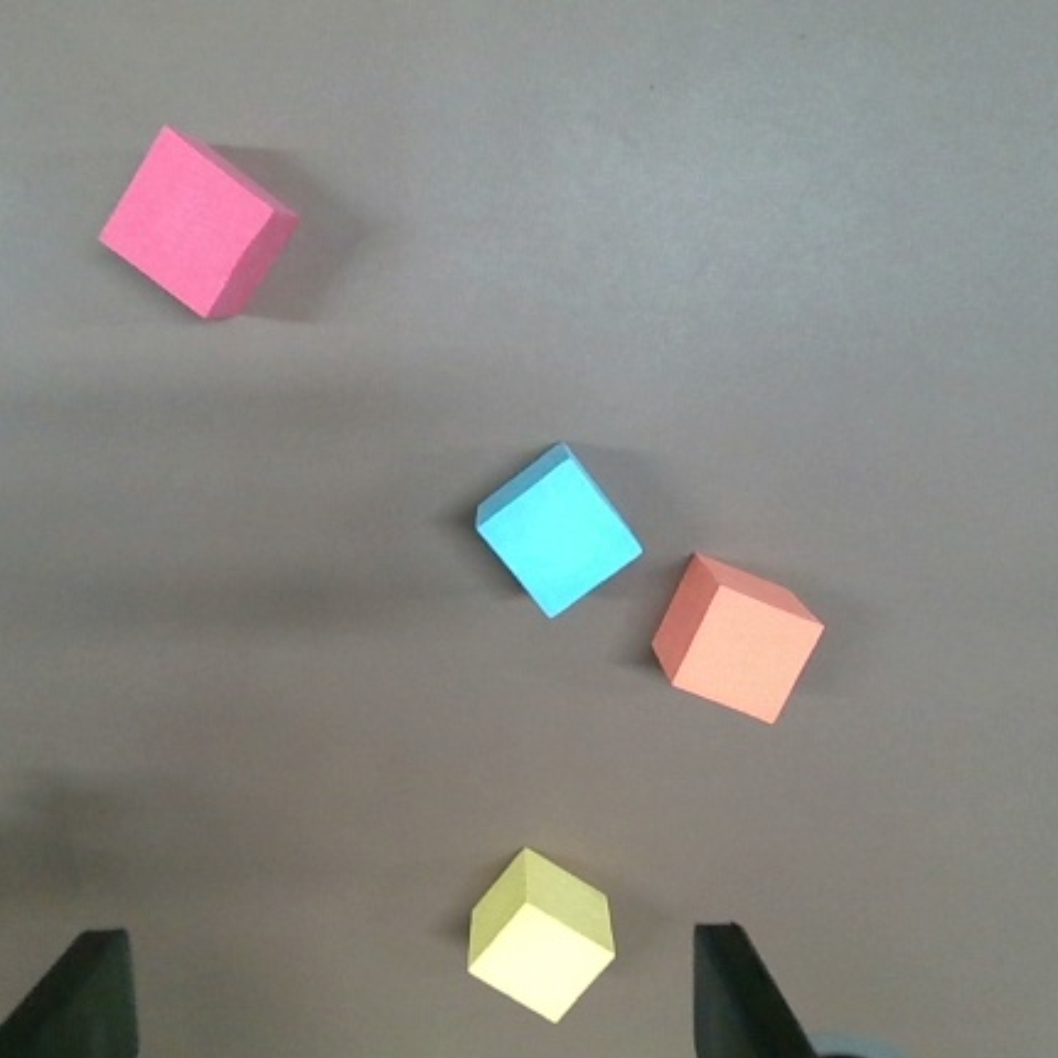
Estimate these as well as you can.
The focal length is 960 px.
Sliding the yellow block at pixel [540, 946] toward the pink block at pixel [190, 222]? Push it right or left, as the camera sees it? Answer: left
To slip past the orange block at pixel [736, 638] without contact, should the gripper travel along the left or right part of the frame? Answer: left
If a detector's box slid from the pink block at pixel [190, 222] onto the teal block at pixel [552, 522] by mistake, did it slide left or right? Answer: right
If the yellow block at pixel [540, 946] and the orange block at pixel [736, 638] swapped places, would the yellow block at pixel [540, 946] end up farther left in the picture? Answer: no
